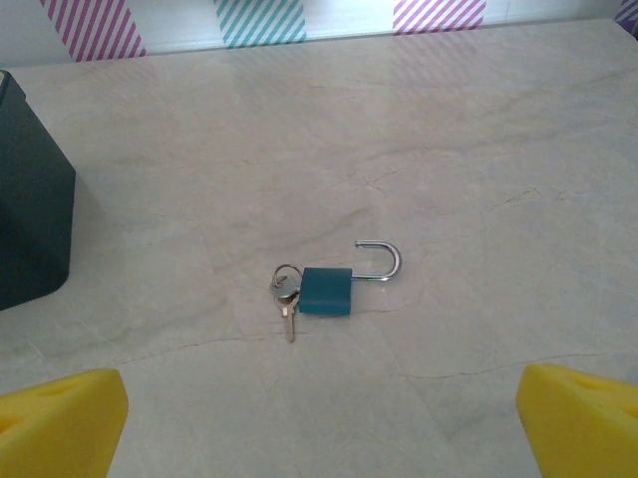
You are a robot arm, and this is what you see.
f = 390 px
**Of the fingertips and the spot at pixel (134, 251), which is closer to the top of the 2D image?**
The spot at pixel (134, 251) is nearer the top of the 2D image than the fingertips.

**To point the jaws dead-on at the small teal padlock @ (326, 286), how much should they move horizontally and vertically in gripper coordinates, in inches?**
Move the gripper 0.2 in right and 1.3 in down.

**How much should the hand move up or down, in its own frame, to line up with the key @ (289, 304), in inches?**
The up/down move of the end effector in its own frame that lines it up with the key @ (289, 304) is 1.7 in down.

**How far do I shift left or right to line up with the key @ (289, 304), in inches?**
Approximately 0.6 in left.

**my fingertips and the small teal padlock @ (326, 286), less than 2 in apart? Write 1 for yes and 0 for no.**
0

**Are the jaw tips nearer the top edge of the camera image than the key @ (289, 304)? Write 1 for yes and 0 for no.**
0.

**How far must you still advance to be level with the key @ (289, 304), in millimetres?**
Still 94 mm.

